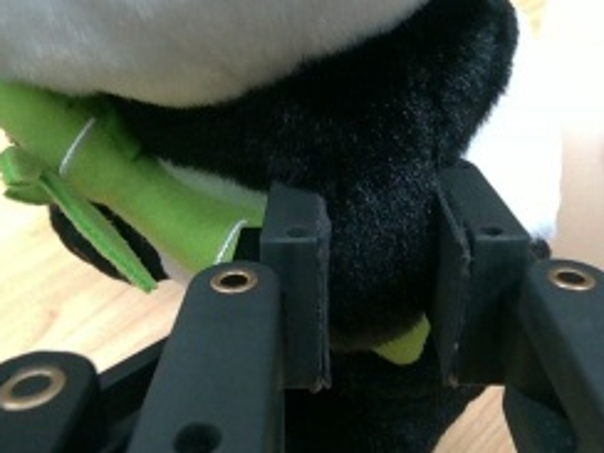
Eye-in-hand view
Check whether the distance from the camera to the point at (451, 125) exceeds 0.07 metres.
Yes
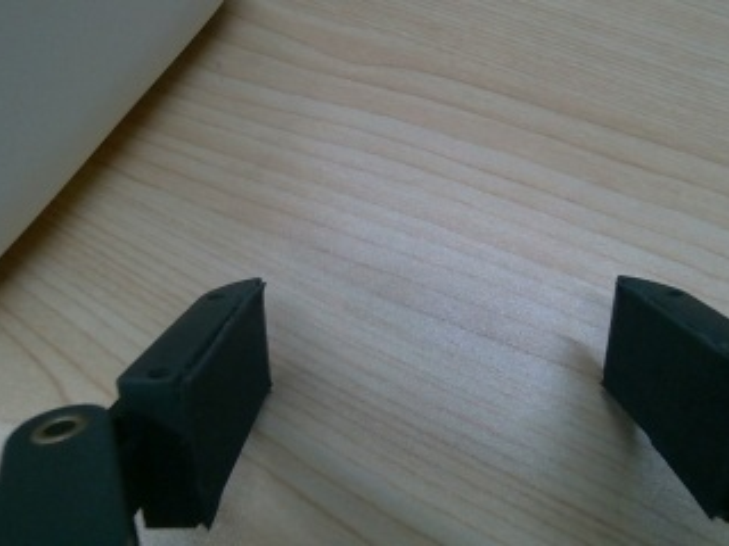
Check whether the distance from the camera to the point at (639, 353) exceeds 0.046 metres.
Yes
